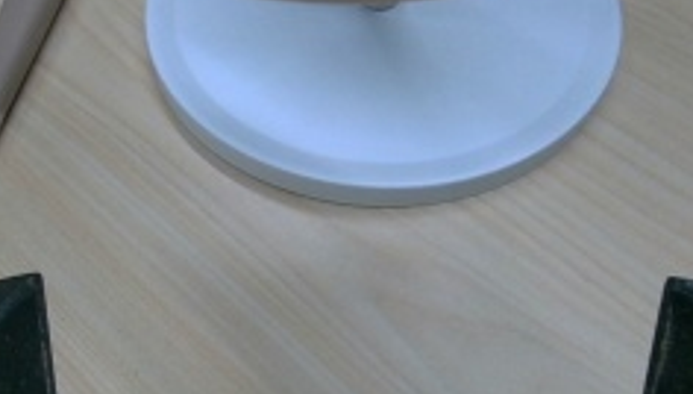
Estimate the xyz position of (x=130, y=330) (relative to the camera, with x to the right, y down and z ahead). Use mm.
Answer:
(-76, 47, 216)

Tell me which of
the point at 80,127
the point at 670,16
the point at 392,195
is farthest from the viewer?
the point at 670,16

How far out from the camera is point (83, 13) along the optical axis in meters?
0.301

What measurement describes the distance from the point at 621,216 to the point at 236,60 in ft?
0.543

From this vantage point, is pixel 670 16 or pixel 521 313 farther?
pixel 670 16

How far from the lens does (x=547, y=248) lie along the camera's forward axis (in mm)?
242

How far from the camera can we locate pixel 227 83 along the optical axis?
0.267 meters

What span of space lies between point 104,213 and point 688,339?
209 mm

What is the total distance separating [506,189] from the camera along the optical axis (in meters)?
0.255

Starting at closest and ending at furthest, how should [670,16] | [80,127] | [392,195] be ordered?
[392,195], [80,127], [670,16]

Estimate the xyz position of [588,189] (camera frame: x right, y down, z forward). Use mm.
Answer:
(93, -2, 257)

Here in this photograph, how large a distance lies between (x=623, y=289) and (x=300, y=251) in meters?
0.116

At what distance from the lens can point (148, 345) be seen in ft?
0.700

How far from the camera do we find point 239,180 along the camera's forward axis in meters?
0.252

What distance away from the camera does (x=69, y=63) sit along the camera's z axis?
11.17 inches

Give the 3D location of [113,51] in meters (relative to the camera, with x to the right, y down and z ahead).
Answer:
(-0.106, -0.066, 0.288)

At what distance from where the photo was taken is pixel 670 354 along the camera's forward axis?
9.0 cm

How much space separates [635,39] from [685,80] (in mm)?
29

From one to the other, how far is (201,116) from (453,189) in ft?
0.339

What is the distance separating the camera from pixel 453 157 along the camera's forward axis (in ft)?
0.821

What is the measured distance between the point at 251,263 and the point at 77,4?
6.49 inches

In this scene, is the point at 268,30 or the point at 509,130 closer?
the point at 509,130

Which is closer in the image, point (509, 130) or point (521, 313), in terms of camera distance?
point (521, 313)
